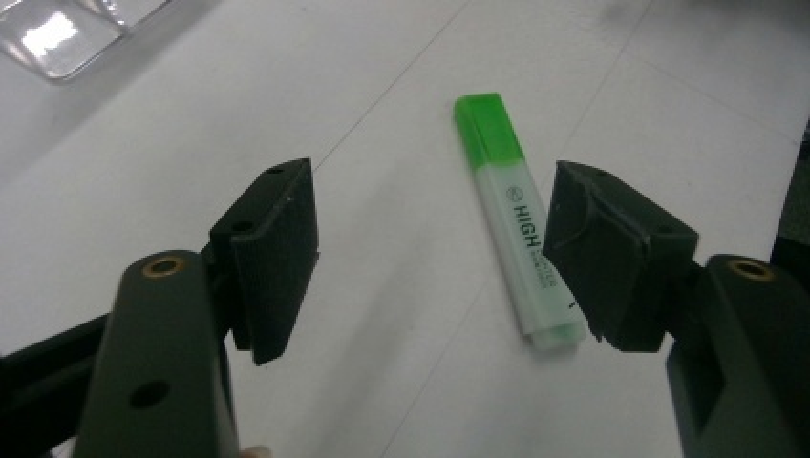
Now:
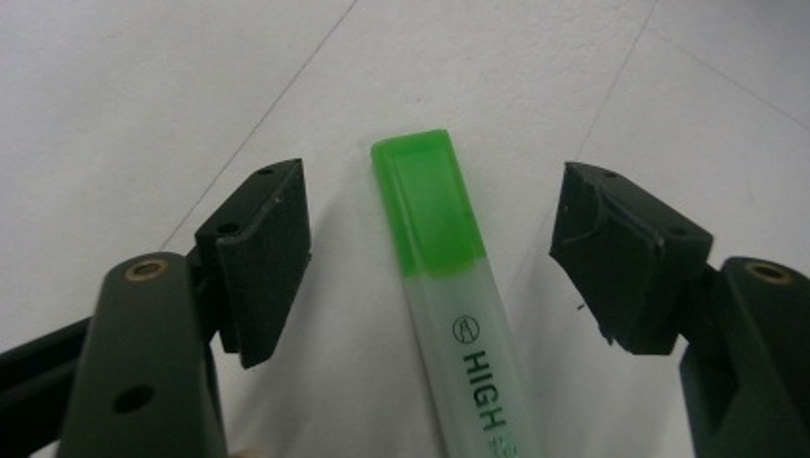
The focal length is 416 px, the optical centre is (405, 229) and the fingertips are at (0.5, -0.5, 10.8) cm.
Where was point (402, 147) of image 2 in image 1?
[475, 99]
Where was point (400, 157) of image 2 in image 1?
[474, 104]
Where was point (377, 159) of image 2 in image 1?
[458, 109]
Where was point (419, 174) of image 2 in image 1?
[485, 113]
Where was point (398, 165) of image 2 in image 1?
[473, 108]
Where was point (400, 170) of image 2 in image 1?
[474, 111]
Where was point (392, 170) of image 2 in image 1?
[469, 112]
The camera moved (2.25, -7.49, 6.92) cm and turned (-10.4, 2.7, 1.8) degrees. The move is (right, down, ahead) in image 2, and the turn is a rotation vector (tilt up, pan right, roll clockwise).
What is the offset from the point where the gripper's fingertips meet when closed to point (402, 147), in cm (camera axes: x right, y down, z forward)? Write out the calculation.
Match in image 1: (475, 99)
Lens distortion: small
With the camera's turn undone = (475, 99) rotated by (10.4, -2.7, -1.8) degrees = (454, 9)
Parallax in y = 9 - 147 = -138 px
Pixels from centre = 9 - 229 = -220 px
Depth = (focal length * move down - pixels from centre * move ahead) / parallax = (416 * (-7.49) - (-220) * 6.92) / (-138) = (-3115.84 - (-1522.4)) / (-138) = -1593.44 / (-138) = 11.5 cm
Right of the camera = (x - centre x) * depth / focal length = (402 - 405) * 11.5 / 416 = -0.1 cm
Down from the camera = (y - centre y) * depth / focal length = (147 - 229) * 11.5 / 416 = -2.3 cm
Offset = (right, down, depth) - fingertips = (-0.1, -2.3, 11.5) - (0.5, -0.5, 10.8) = (-0.6, -1.8, 0.7) cm
Between the fingers? maybe
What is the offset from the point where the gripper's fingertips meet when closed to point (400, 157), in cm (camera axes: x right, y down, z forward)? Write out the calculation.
Match in image 1: (474, 104)
Lens distortion: small
With the camera's turn undone = (474, 104) rotated by (10.4, -2.7, -1.8) degrees = (453, 15)
Parallax in y = 15 - 157 = -142 px
Pixels from centre = 15 - 229 = -214 px
Depth = (focal length * move down - pixels from centre * move ahead) / parallax = (416 * (-7.49) - (-214) * 6.92) / (-142) = (-3115.84 - (-1480.88)) / (-142) = -1634.96 / (-142) = 11.5 cm
Right of the camera = (x - centre x) * depth / focal length = (400 - 405) * 11.5 / 416 = -0.1 cm
Down from the camera = (y - centre y) * depth / focal length = (157 - 229) * 11.5 / 416 = -2.0 cm
Offset = (right, down, depth) - fingertips = (-0.1, -2.0, 11.5) - (0.5, -0.5, 10.8) = (-0.6, -1.5, 0.7) cm
Between the fingers? maybe
